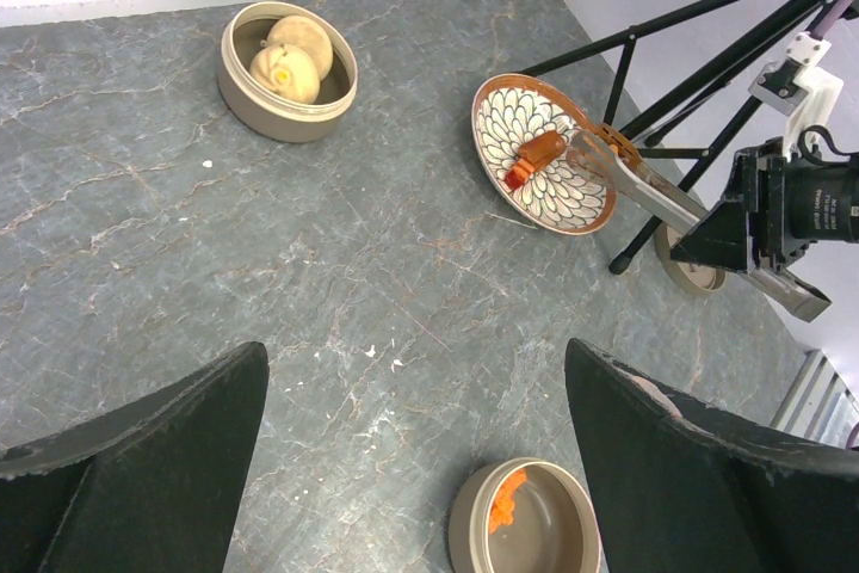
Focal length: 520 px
I need to line up with the orange crumbed chunk at (502, 512). How far sideways? [cm]
6.5 centimetres to the right or so.
Determine the axial distance between the fingertips and the orange crumbed chunk at (502, 512). [cm]
I'd say 3.7 centimetres.
